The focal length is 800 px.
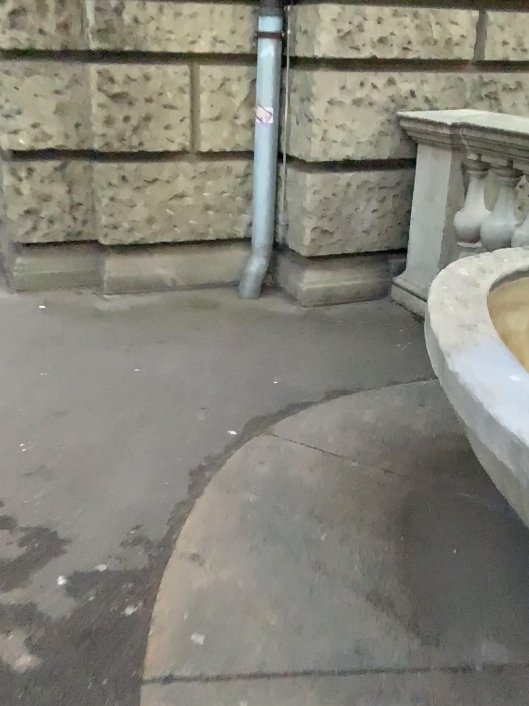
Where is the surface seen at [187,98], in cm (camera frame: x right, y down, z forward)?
(-43, -142, 456)

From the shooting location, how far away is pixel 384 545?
2.42m

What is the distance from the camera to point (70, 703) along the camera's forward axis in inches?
71.5

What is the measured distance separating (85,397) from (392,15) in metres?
2.61

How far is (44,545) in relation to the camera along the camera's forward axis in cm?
240

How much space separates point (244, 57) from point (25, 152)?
1.32 m

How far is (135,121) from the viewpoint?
452cm

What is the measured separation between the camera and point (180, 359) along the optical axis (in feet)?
12.5

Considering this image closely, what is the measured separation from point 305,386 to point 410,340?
89 cm

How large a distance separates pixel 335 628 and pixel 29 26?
3.59m

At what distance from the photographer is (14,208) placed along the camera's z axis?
4.64 meters

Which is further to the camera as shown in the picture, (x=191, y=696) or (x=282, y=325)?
(x=282, y=325)

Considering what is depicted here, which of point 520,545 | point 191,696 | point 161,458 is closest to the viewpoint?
point 191,696

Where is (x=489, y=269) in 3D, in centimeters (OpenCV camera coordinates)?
(71, -26, 255)

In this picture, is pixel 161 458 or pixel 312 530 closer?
pixel 312 530

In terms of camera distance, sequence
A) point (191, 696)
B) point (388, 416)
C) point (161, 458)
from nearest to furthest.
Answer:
1. point (191, 696)
2. point (161, 458)
3. point (388, 416)

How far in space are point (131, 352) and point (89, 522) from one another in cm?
148

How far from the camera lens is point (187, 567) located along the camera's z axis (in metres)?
2.30

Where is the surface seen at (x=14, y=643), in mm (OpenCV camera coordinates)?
(-635, 735, 1997)

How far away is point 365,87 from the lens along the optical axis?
4.39 metres

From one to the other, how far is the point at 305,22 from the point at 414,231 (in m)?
1.24

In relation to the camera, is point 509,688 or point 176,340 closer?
point 509,688

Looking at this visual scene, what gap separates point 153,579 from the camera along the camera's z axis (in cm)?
225
